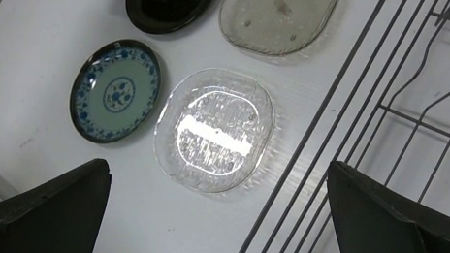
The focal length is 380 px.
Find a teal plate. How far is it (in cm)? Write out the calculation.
Location: (116, 87)
Endpoints: (77, 129), (152, 53)
Span in pixels = √((152 - 77)² + (129 - 53)²) = 107 px
Physical span ≈ 14.7 cm
Depth = focal length · physical span / span in pixels = 380 · 14.7 / 107 = 52.2 cm
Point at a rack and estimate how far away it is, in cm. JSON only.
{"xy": [424, 110], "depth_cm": 37.2}
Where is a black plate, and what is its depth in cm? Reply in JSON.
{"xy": [166, 3], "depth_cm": 54.1}
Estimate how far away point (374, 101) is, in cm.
39.4
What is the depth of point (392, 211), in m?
0.09
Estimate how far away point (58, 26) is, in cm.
62.4
